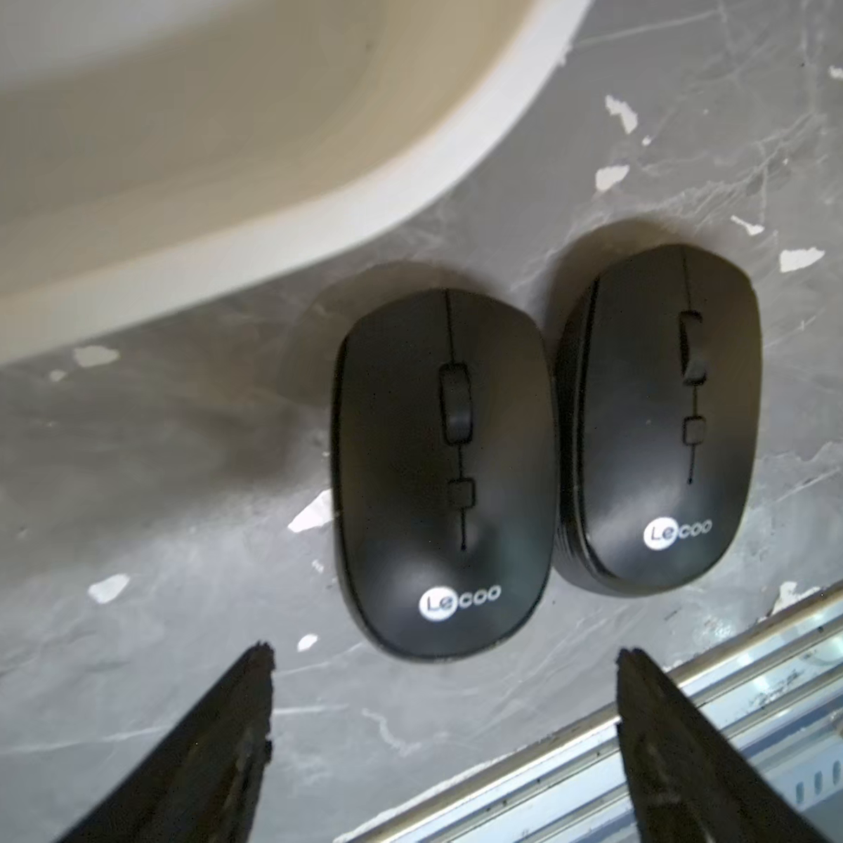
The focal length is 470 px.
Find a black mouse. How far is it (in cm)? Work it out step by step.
Position in the image: (445, 452)
Edge pixels: (444, 289), (444, 658)
Size in the image = 658 − 289 = 369 px
Actual size ≈ 8.6 cm
Depth = focal length × actual size / size in the image = 470 × 8.6 / 369 = 11.0 cm
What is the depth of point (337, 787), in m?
0.169
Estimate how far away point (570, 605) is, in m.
0.168
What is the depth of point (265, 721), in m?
0.097
